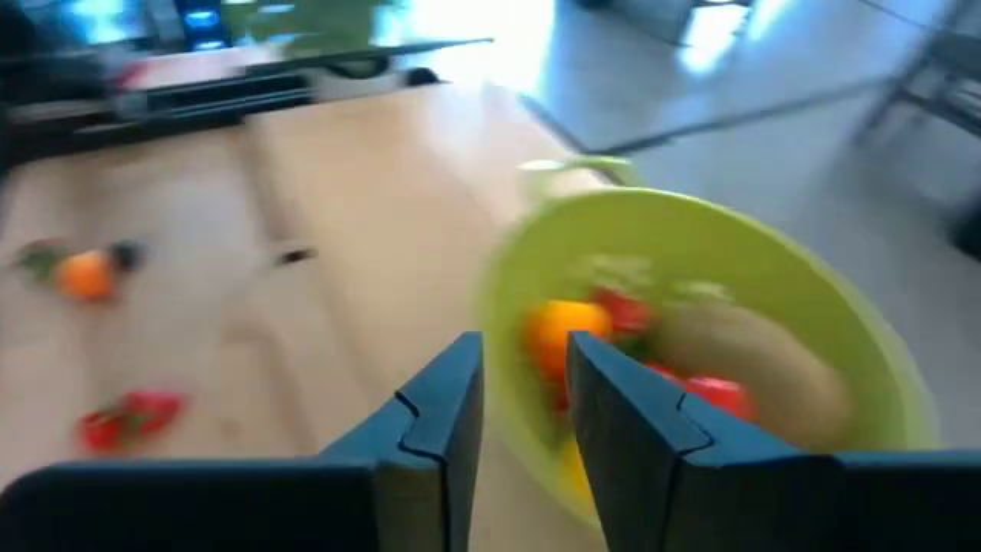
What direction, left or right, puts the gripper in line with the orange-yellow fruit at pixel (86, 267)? The answer is left.
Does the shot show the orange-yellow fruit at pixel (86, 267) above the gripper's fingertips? Yes.
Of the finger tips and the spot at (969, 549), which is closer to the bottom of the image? The spot at (969, 549) is closer to the bottom edge than the finger tips.
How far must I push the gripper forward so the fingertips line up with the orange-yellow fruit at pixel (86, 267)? 0.265 m ahead.
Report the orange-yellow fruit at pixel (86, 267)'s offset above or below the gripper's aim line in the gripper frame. You'd move 0.075 m down.
